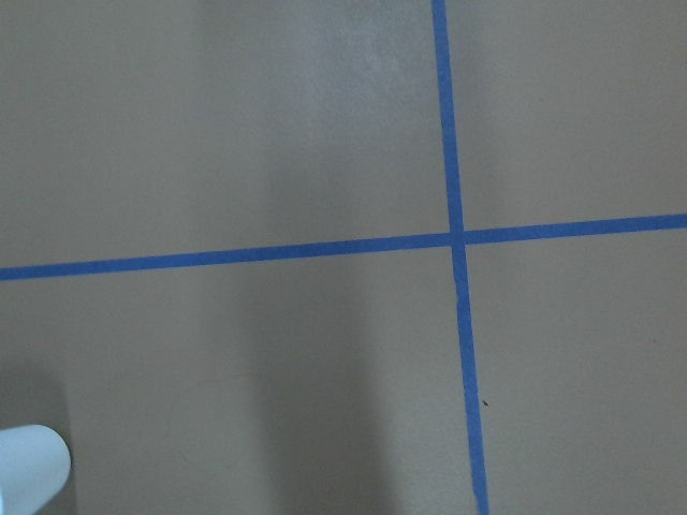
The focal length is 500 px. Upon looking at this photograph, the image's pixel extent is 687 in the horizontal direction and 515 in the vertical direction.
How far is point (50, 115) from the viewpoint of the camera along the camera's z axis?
402 millimetres

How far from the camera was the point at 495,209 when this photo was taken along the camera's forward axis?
36.2 cm

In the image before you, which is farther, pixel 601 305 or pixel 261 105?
pixel 261 105

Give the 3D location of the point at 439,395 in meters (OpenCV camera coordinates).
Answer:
(0.070, 0.102, 0.361)

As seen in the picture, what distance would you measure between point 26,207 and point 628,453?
494 mm

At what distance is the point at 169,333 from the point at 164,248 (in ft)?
0.217

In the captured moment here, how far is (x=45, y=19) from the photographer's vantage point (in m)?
0.406

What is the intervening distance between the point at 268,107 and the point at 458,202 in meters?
0.162

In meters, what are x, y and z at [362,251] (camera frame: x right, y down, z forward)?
(0.014, -0.003, 0.371)

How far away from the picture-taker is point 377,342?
0.367 meters

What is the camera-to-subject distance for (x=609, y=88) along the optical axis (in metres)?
0.356

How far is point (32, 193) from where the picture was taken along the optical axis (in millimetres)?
402

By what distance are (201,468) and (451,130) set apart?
318 millimetres

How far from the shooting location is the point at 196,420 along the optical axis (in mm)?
379

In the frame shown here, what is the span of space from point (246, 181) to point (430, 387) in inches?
8.20

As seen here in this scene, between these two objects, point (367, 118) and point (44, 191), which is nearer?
point (367, 118)

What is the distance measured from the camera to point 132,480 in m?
0.383

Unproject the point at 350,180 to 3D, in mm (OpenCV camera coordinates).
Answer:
(5, -57, 374)

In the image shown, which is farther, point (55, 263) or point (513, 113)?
point (55, 263)

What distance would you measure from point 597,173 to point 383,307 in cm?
18.1

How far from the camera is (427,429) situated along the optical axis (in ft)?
1.185
